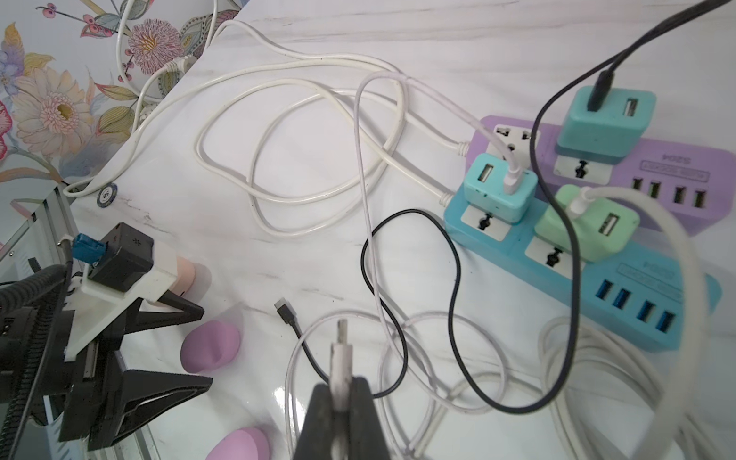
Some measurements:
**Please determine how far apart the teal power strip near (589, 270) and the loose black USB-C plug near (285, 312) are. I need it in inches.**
roughly 9.6 inches

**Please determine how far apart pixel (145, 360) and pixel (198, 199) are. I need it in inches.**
roughly 7.4 inches

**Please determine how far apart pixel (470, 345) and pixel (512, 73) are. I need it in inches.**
roughly 9.7 inches

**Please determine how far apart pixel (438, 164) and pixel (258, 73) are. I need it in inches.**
roughly 11.8 inches

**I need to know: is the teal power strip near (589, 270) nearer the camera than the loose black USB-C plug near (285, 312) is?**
yes

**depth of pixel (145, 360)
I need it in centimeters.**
roughly 33.2 centimeters

